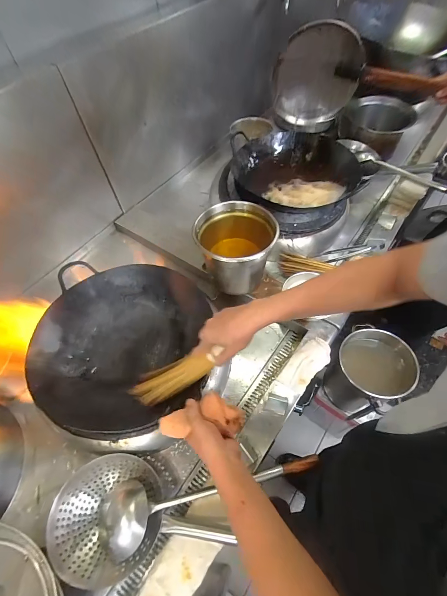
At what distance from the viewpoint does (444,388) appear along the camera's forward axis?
0.893 ft

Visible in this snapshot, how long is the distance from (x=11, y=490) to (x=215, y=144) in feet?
4.976

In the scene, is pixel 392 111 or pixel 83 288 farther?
pixel 392 111

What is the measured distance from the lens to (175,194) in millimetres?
1193

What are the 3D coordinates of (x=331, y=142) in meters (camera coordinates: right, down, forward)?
(0.402, -0.561, 1.060)

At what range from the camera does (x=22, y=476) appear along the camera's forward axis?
0.697 meters

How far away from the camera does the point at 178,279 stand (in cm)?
76.6

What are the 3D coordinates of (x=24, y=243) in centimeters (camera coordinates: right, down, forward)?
(-63.8, -16.5, 92.4)

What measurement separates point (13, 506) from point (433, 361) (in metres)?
1.819

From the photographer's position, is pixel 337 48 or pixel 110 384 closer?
pixel 110 384

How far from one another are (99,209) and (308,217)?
75.3 centimetres

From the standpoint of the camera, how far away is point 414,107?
1.342 meters

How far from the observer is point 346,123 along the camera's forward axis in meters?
1.163

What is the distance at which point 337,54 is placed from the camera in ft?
3.054

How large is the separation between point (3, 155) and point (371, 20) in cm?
170.3

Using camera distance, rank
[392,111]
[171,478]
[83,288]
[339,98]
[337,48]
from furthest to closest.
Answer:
[392,111] → [339,98] → [337,48] → [83,288] → [171,478]

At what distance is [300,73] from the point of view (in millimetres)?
951

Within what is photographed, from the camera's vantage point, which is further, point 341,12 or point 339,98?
point 341,12

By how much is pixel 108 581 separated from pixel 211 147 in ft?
5.185

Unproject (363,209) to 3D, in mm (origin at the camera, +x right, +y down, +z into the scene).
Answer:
(586, -356, 1166)

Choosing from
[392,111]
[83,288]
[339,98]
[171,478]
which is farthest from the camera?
[392,111]

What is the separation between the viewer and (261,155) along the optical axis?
3.472 ft

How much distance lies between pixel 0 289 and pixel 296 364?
37.73 inches
